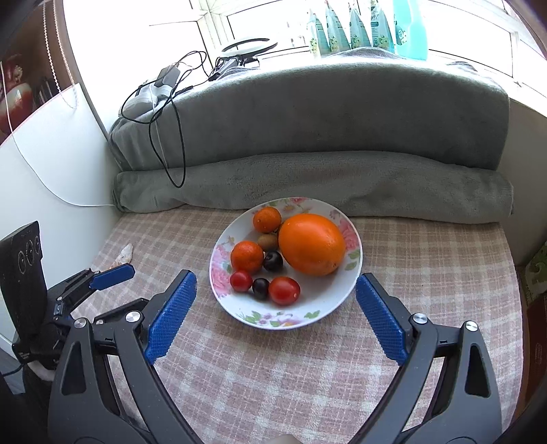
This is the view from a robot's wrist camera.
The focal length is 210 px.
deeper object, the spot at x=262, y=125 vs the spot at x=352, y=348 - the spot at x=262, y=125
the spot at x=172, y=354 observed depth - 19.7 cm
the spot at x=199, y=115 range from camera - 30.0 cm
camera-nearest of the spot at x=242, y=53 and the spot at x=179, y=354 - the spot at x=179, y=354
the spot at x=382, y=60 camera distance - 18.6 cm
